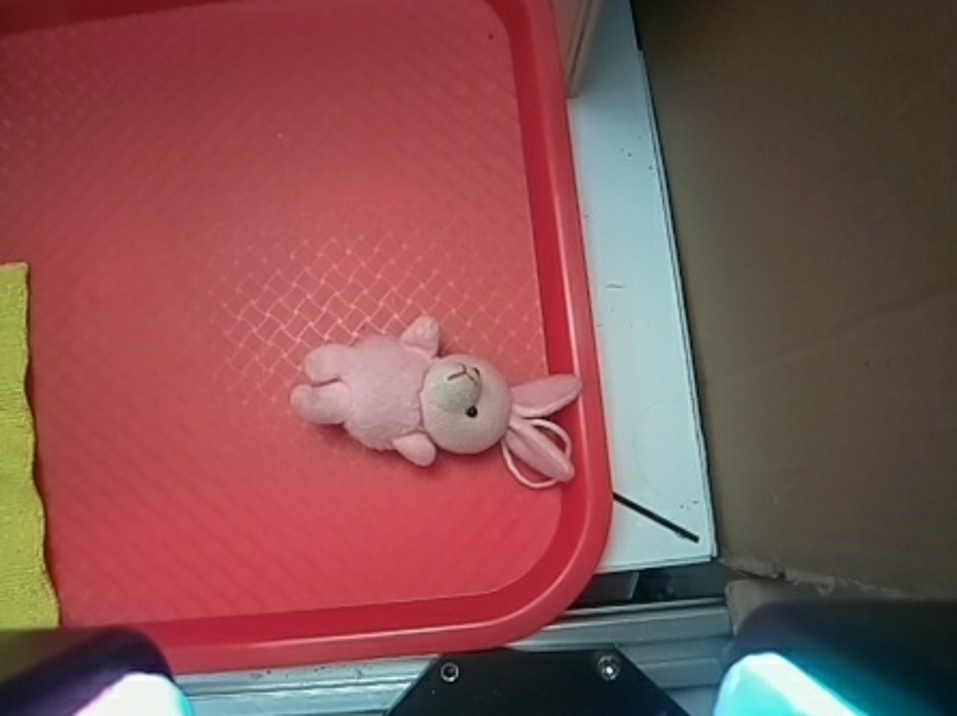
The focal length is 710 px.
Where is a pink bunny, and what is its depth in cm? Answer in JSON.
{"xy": [401, 396], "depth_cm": 26.4}
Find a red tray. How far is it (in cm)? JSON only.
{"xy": [246, 153], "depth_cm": 30.7}
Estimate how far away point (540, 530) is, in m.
0.287
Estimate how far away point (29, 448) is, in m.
0.295
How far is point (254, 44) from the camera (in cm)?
31.2
